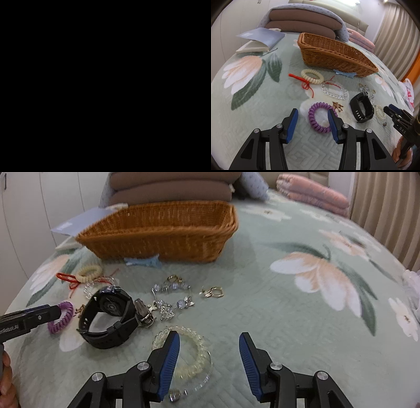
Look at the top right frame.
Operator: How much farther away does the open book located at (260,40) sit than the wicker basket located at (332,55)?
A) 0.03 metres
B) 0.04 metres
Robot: B)
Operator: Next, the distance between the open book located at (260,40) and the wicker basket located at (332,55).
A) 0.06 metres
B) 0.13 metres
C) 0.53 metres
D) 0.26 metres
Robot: D)
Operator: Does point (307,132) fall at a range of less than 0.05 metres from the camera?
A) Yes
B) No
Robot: B)
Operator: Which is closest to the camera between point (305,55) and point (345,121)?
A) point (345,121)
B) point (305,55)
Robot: A)
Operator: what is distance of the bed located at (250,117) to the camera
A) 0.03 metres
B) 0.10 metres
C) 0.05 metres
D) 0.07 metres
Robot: B)
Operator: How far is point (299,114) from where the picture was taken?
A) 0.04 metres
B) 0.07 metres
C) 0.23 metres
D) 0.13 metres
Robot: D)
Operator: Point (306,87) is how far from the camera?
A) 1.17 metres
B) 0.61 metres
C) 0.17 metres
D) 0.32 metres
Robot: C)
